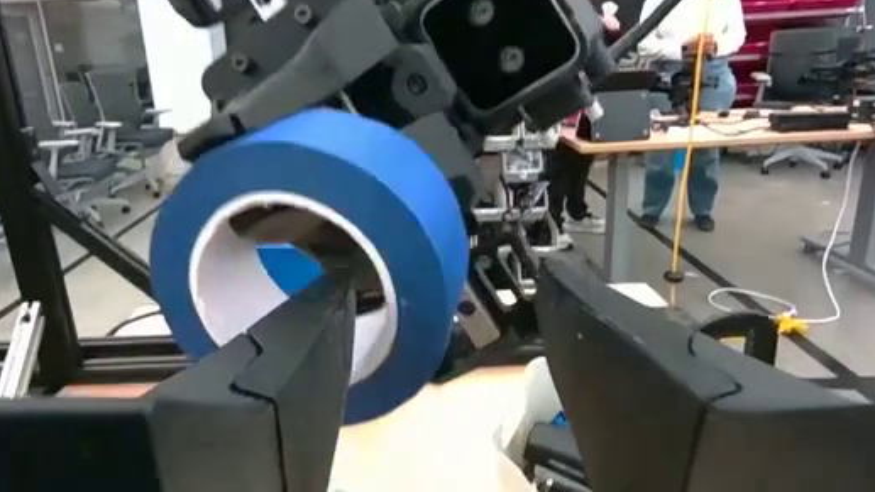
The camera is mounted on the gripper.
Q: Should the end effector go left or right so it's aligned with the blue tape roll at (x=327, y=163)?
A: That's left.
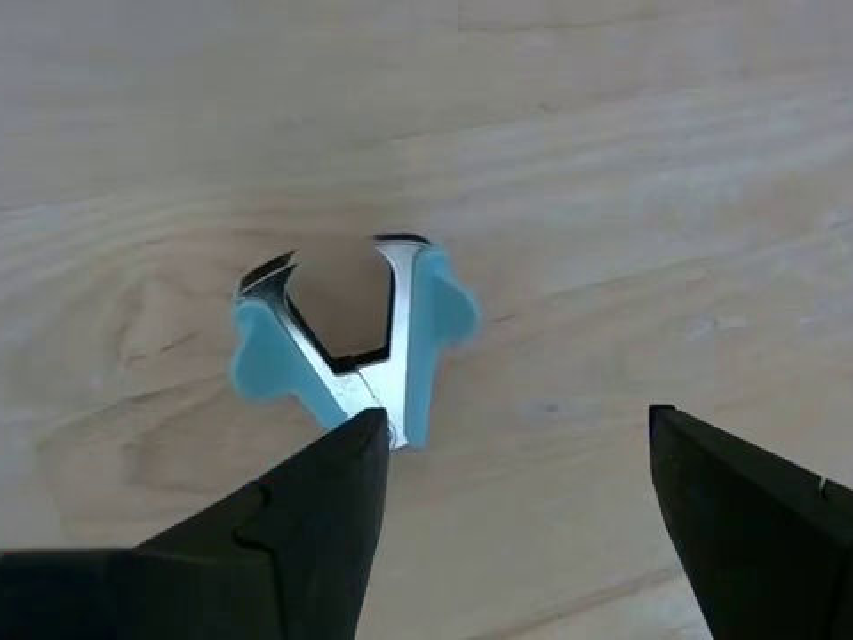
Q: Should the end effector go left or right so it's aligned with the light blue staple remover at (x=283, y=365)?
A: That's left.
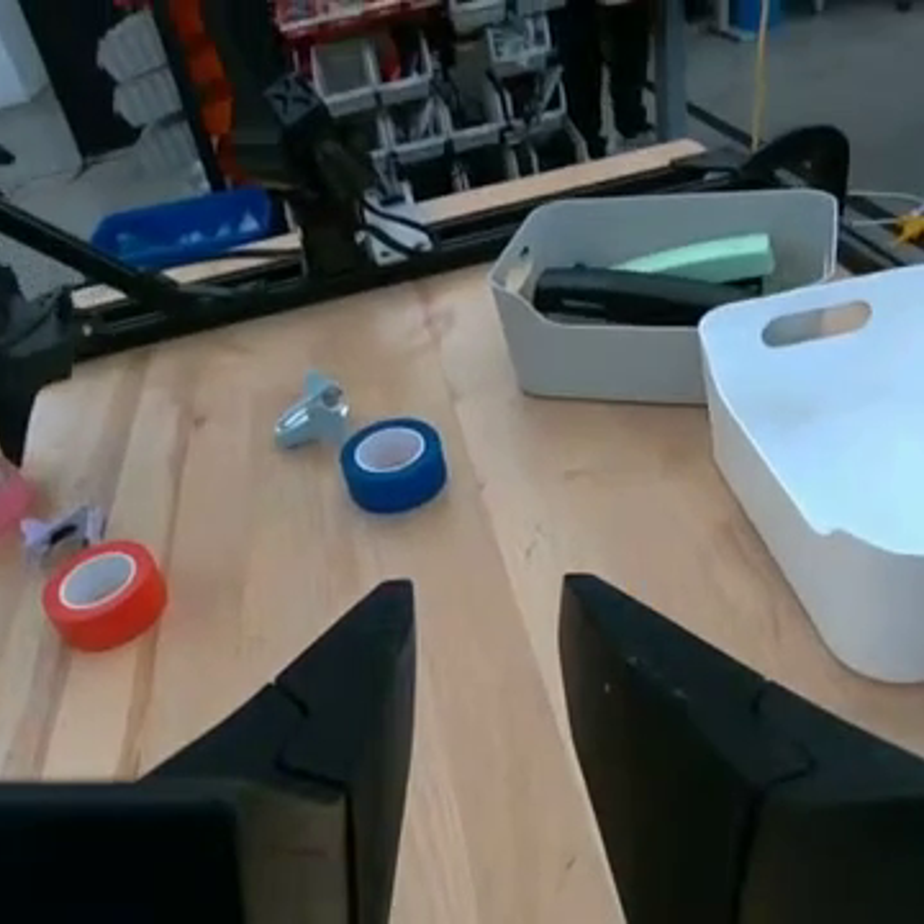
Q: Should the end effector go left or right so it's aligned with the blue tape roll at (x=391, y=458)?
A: That's left.
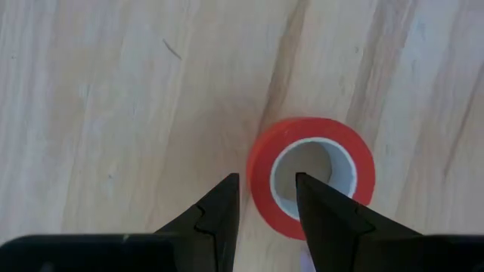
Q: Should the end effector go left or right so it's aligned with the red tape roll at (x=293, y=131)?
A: That's right.
